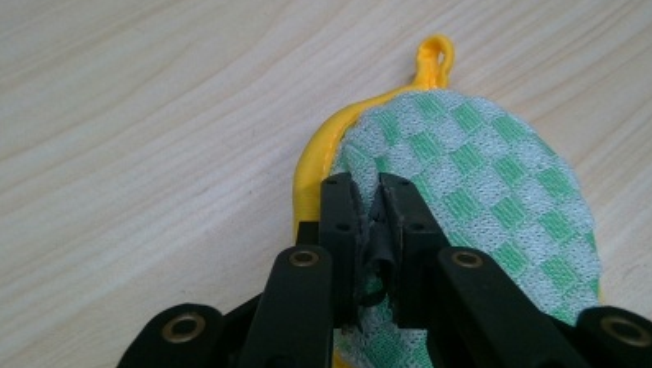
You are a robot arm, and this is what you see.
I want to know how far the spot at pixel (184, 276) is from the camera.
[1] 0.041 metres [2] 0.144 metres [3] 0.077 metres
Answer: 2
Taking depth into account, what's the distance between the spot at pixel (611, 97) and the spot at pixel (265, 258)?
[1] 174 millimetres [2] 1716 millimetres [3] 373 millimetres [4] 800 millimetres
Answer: 1
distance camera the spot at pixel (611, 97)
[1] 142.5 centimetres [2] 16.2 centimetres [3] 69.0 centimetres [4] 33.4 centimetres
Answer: 2
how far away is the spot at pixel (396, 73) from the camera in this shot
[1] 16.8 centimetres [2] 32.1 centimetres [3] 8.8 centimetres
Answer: 1
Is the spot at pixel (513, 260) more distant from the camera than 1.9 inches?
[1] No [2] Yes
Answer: 2
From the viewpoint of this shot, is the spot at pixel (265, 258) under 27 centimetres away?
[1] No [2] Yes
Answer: 2
